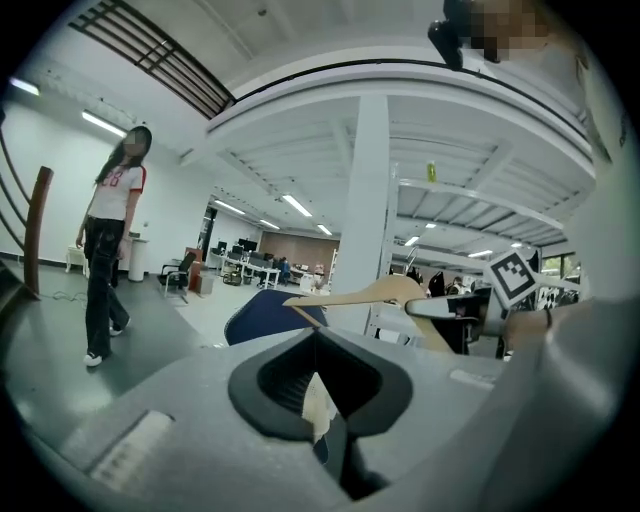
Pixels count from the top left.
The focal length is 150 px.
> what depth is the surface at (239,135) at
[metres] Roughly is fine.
1.51 m.
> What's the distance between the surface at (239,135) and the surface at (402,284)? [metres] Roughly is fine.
2.32 m.
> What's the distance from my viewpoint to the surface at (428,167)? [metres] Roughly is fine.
0.81 m.
